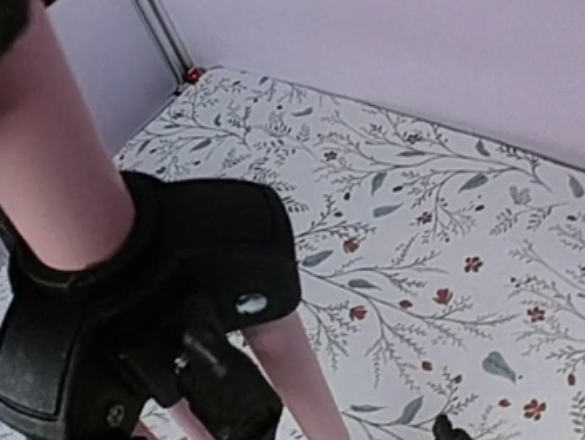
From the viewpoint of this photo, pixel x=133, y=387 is 8.4 centimetres away.
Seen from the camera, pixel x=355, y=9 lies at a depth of 55.1 centimetres.
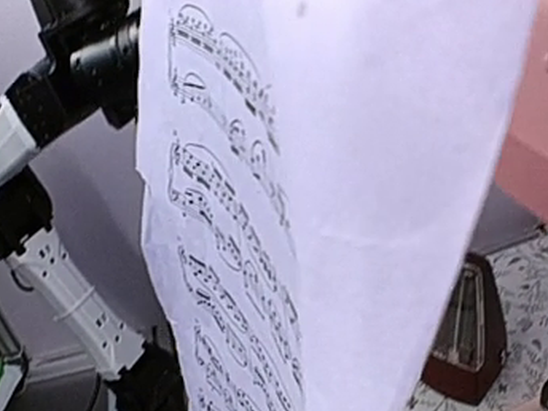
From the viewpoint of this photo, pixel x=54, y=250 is 59.6 centimetres away.
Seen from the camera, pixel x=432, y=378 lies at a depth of 68.0 centimetres.
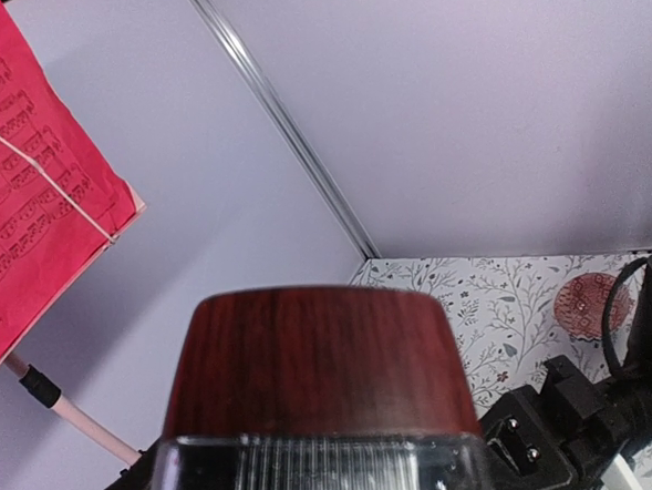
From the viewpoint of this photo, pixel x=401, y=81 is 62.2 centimetres away.
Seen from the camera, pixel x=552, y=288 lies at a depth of 56.7 centimetres.
